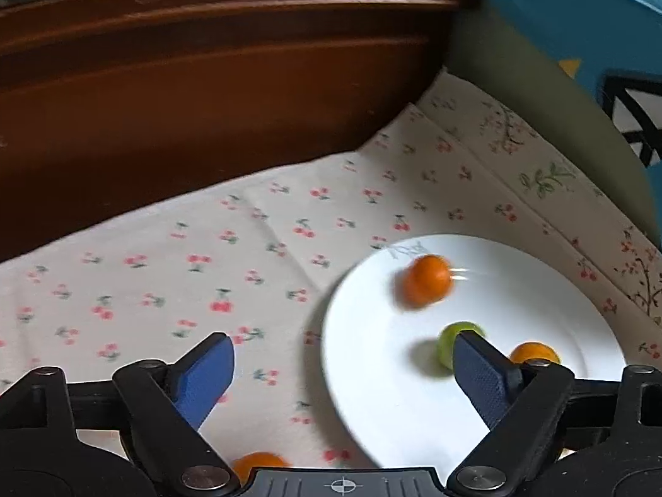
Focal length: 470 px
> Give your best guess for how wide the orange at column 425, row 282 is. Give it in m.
0.035m
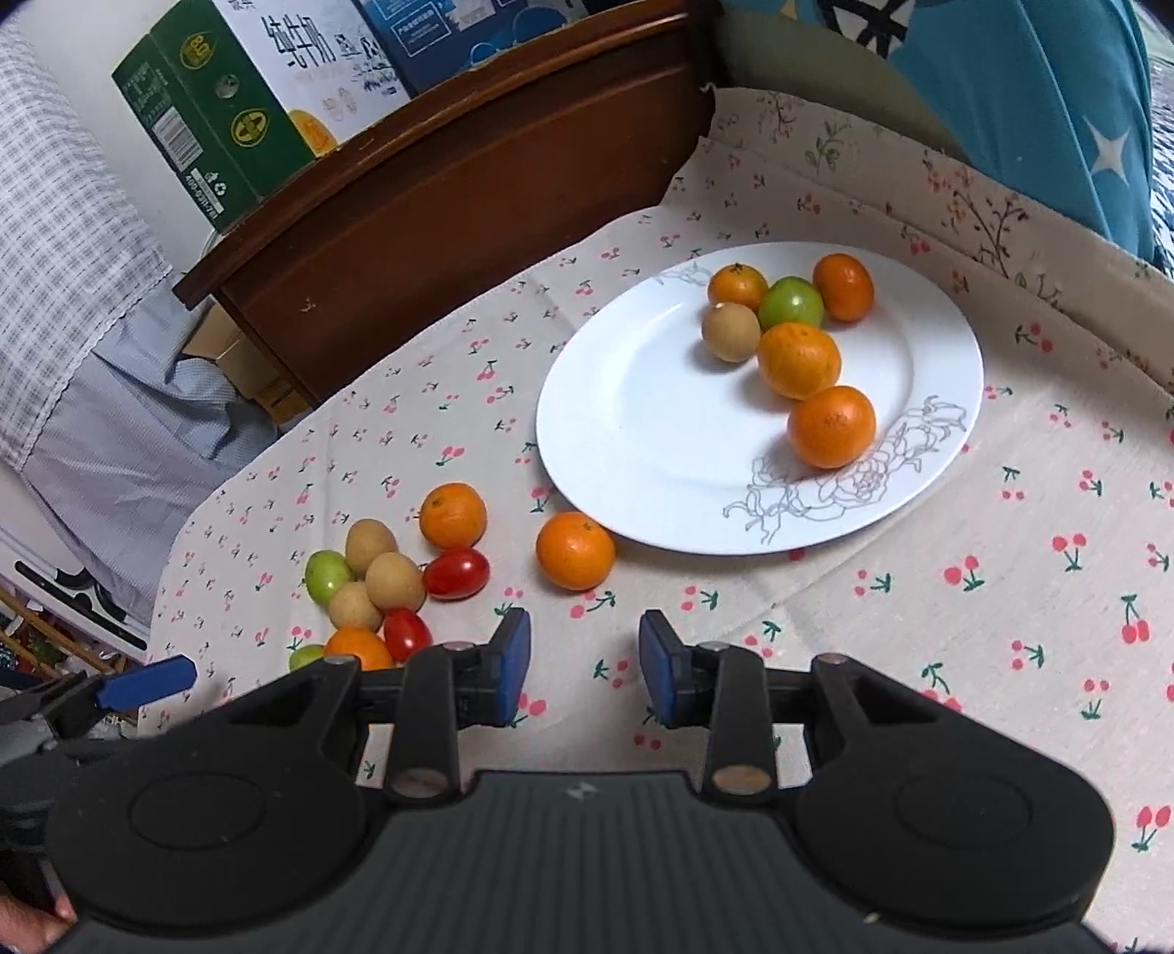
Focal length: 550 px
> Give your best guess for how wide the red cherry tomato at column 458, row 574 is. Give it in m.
0.021m
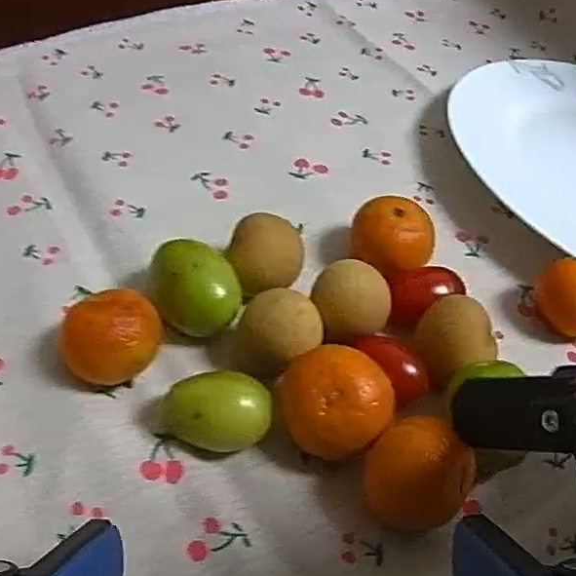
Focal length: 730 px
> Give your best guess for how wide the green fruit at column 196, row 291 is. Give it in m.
0.029m
